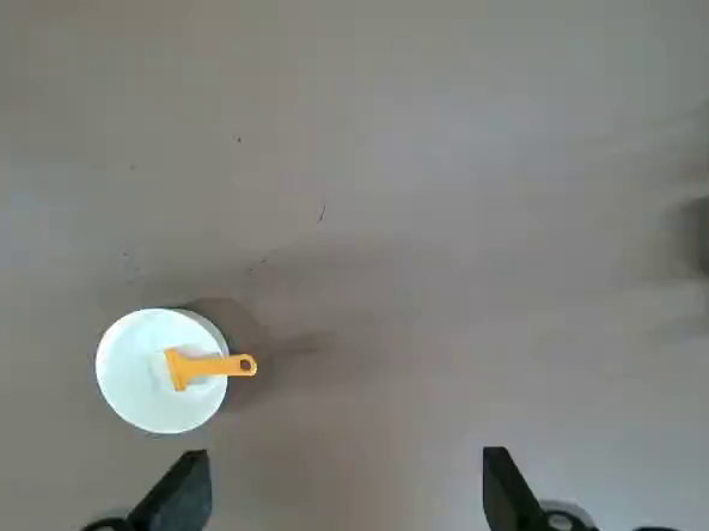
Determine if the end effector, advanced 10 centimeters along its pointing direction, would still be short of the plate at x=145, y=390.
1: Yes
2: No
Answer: 1: Yes
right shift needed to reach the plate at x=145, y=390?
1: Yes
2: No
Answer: 2: No
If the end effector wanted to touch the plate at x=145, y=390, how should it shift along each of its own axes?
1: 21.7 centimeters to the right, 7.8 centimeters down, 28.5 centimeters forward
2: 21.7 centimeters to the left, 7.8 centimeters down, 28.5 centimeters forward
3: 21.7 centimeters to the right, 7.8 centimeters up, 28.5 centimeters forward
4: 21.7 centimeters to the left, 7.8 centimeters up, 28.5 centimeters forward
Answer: 2: 21.7 centimeters to the left, 7.8 centimeters down, 28.5 centimeters forward
